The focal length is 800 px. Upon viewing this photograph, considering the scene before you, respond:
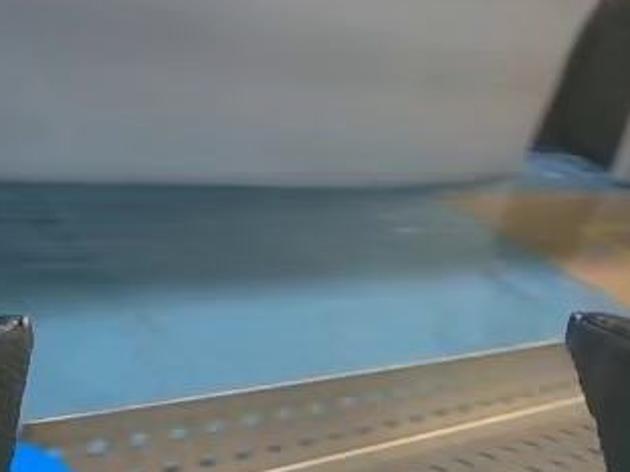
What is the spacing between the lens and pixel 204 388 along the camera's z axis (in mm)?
338

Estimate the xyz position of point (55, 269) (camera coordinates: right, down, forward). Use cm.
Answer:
(-13.9, 1.8, 41.3)

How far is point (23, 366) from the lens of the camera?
94 millimetres

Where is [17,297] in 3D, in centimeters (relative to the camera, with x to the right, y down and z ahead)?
(-14.4, 3.0, 37.0)

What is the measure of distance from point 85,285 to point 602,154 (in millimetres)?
740

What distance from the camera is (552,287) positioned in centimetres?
57.9

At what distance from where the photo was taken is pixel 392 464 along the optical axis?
0.315 meters

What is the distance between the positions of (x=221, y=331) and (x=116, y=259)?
9.1 centimetres

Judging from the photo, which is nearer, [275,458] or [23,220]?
[275,458]

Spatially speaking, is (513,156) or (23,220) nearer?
(23,220)

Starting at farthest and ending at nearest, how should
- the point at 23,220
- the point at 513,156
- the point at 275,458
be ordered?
the point at 513,156, the point at 23,220, the point at 275,458

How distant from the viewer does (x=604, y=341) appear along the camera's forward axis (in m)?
0.098

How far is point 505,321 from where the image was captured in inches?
19.51

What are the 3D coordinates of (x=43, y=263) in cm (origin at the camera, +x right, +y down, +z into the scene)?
(-14.6, 1.4, 41.5)

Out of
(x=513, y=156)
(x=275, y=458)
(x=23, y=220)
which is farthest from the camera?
(x=513, y=156)

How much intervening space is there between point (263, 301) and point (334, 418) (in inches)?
5.20

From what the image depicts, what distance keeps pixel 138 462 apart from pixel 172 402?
0.080 feet

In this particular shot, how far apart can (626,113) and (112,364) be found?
778 mm

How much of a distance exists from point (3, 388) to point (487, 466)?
278 mm

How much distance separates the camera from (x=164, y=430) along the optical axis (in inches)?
10.67

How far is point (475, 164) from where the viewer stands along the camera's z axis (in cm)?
78.7

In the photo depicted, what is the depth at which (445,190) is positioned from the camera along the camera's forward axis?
2.480 feet
